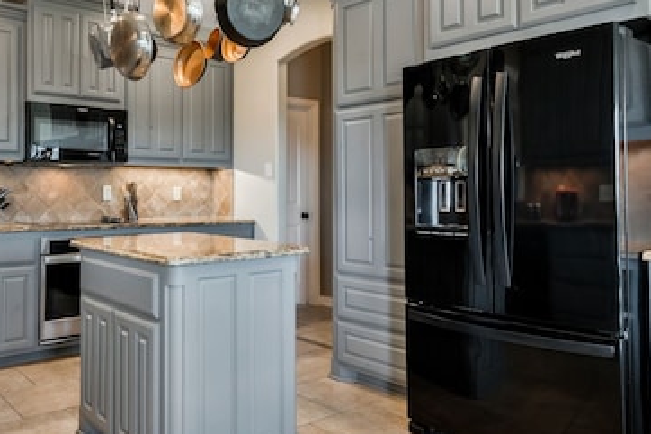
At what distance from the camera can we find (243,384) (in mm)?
2193

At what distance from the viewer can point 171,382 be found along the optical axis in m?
1.98

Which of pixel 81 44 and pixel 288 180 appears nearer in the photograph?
pixel 81 44

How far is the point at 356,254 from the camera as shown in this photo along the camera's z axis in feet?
11.5

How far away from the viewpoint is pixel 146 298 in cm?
205

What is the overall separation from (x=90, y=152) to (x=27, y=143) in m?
0.46

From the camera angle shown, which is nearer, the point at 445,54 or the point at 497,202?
the point at 497,202

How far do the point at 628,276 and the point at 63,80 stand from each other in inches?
142

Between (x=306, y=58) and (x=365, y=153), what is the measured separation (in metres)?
2.99

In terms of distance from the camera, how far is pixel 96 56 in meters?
2.74

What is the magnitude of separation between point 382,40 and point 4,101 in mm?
2545

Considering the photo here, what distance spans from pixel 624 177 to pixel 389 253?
131 cm

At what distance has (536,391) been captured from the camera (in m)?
2.44

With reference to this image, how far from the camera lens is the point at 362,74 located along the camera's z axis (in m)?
3.49

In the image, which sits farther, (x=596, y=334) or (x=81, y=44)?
(x=81, y=44)

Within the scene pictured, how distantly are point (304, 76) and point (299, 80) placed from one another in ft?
0.28

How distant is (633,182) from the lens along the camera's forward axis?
234 cm

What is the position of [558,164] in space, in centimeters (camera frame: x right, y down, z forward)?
(83, -19, 237)

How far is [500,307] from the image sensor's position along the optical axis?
252 cm

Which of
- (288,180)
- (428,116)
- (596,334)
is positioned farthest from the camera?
(288,180)

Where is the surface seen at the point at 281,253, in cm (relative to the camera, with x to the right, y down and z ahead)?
(-17, 14, 225)

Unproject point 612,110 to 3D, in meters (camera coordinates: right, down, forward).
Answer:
(0.97, -0.36, 2.27)

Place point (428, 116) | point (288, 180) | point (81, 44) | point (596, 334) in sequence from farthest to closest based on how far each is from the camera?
point (288, 180) → point (81, 44) → point (428, 116) → point (596, 334)
